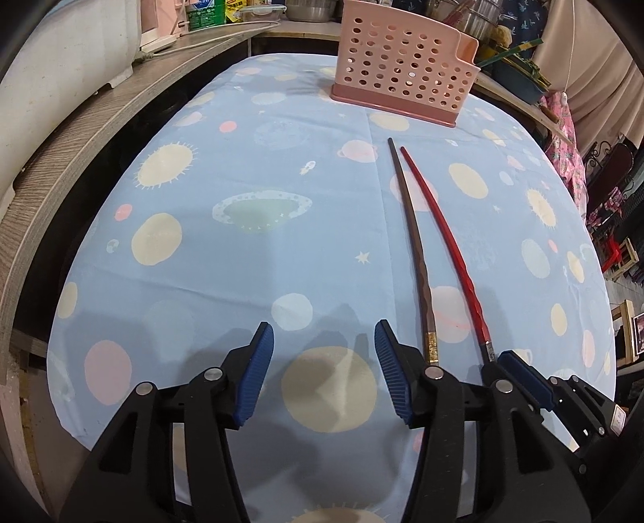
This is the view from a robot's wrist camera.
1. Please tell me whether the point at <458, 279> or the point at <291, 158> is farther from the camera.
the point at <291, 158>
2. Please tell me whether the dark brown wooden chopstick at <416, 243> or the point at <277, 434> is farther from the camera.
the dark brown wooden chopstick at <416, 243>
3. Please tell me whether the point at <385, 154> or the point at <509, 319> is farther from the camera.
the point at <385, 154>
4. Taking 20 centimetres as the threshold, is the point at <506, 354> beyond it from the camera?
no
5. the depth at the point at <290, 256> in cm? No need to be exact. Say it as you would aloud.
sixteen centimetres
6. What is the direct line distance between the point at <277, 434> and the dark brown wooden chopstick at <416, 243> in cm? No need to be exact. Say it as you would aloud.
sixteen centimetres
